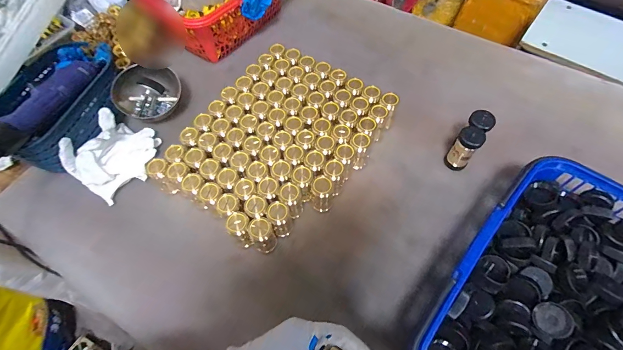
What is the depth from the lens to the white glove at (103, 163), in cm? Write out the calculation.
Edges: (81, 183), (152, 129)
True size across the line of sight ≈ 14.6 cm
Size in the image = sqrt((152 - 81)^2 + (183 - 129)^2) = 89 px
Focal length ≈ 310 px
Depth = focal length * true size / size in the image = 310 * 14.6 / 89 = 50.9 cm
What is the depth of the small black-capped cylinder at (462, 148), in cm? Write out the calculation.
Edges: (479, 128), (448, 167)
True size across the line of sight ≈ 7.7 cm
Size in the image = sqrt((479 - 448)^2 + (167 - 128)^2) = 50 px
Depth = focal length * true size / size in the image = 310 * 7.7 / 50 = 47.7 cm
